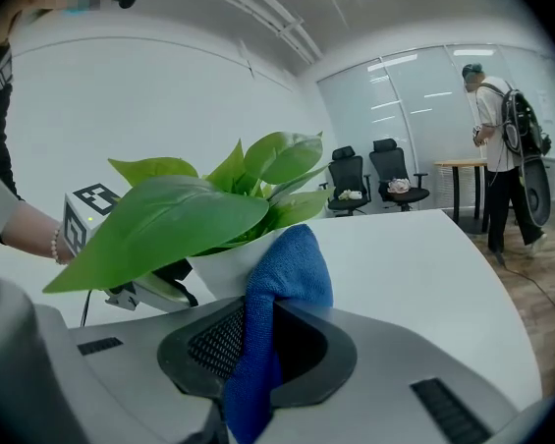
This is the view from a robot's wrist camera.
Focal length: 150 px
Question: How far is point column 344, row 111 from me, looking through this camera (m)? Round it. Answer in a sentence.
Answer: By my estimate, point column 344, row 111 is 1.8 meters from the camera.

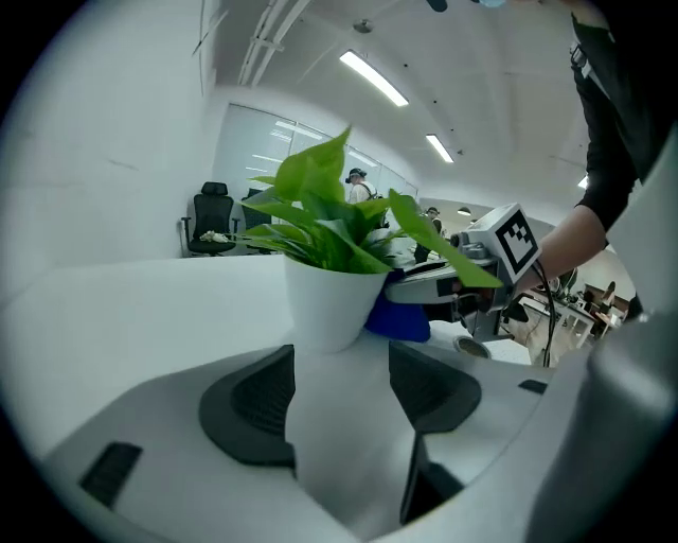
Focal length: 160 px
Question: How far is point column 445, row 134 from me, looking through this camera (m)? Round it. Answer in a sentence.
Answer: By my estimate, point column 445, row 134 is 2.6 meters from the camera.

